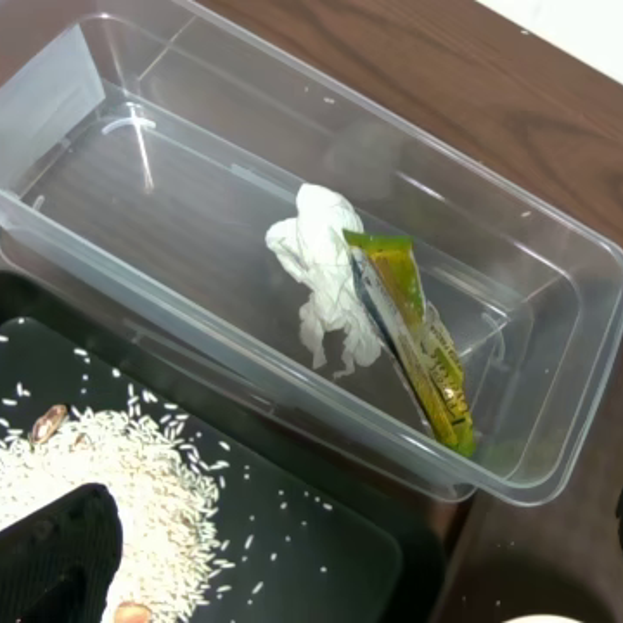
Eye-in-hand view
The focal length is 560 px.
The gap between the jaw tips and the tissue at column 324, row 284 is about 0.214 meters.
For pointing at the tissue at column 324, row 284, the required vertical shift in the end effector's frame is down.
